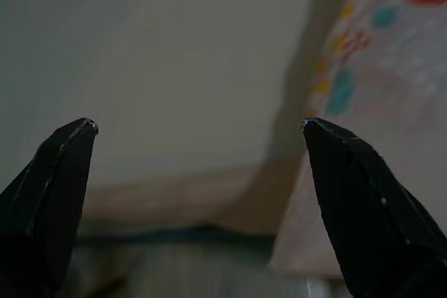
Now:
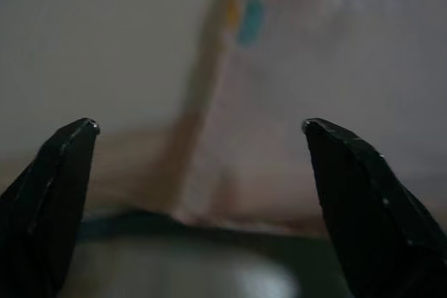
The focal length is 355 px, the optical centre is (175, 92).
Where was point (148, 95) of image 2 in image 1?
[235, 135]
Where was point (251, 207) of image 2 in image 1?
hidden
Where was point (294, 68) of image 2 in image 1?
[384, 147]
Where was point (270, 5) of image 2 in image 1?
[361, 80]
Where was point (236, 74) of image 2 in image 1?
hidden
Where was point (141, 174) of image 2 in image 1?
[225, 203]
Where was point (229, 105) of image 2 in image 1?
hidden
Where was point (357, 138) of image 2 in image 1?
on the gripper
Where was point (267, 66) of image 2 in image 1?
hidden
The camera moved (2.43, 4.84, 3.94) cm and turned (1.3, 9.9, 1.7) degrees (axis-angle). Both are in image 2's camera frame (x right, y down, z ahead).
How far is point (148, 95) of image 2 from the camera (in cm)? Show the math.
Match in image 1: (235, 135)
Lens distortion: small
With the camera's turn undone = (235, 135) rotated by (-1.3, -9.9, -1.7) degrees = (175, 142)
Shift in y = 142 - 95 = 47 px
Pixels from centre = 142 - 92 = 50 px
Depth = (focal length * move down - pixels from centre * move ahead) / shift = (355 * 4.84 - 50 * 3.94) / 47 = (1718.2 - 197) / 47 = 1521.2 / 47 = 32.4 cm
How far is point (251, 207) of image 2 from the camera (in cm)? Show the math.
Match in image 1: hidden, so can't triangulate
Depth: about 17.5 cm
